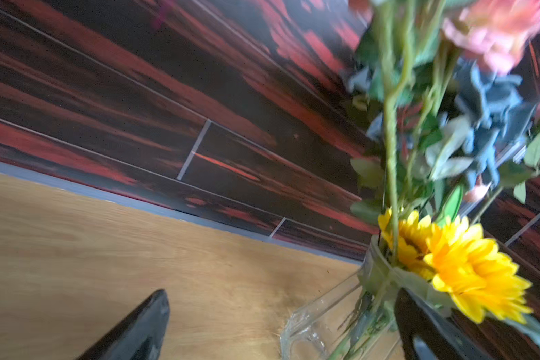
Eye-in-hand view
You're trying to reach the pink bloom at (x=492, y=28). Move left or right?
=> right
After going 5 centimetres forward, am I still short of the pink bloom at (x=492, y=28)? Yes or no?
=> yes
